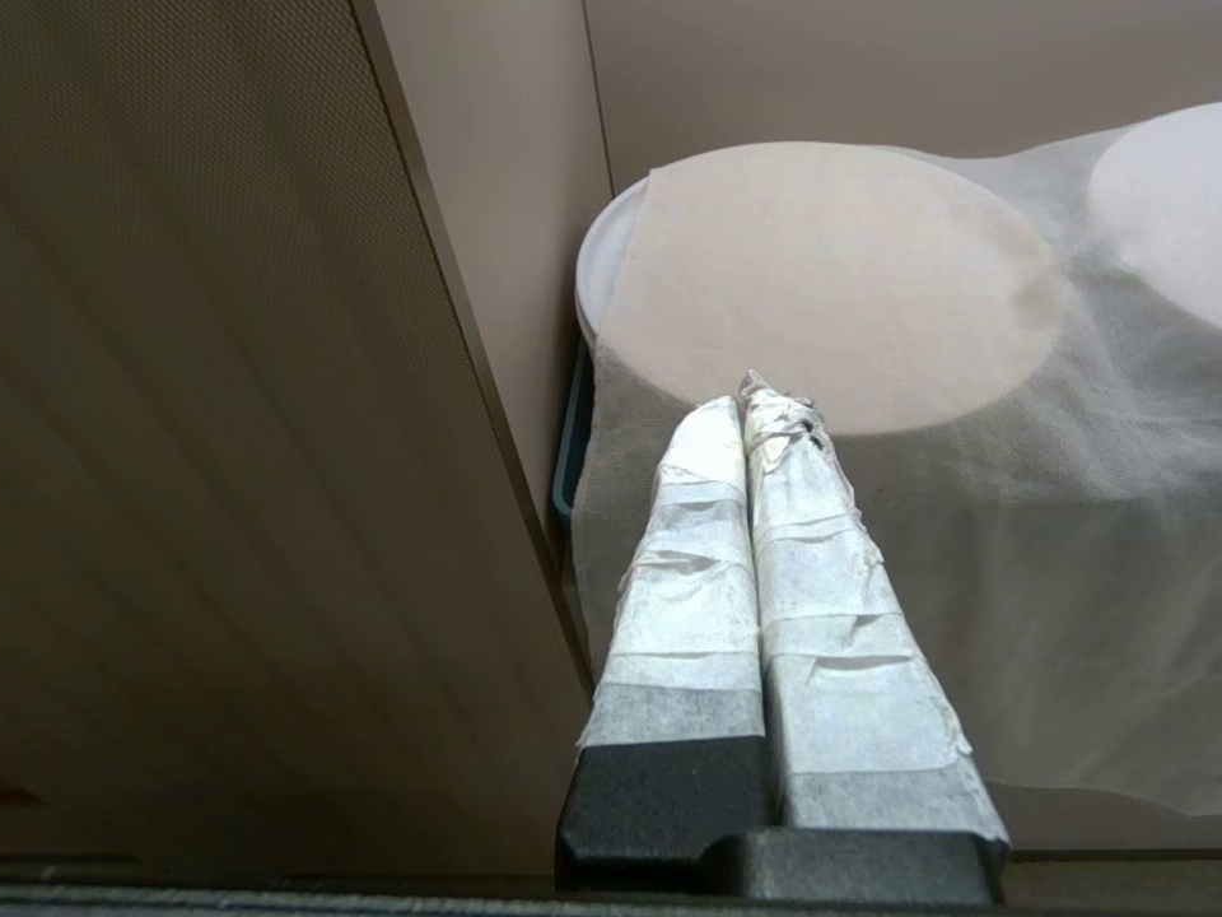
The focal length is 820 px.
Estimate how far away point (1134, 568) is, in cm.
36.6
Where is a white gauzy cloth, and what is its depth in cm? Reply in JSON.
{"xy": [1178, 536], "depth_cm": 35.5}
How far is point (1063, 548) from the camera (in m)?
0.36
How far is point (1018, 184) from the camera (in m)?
0.47
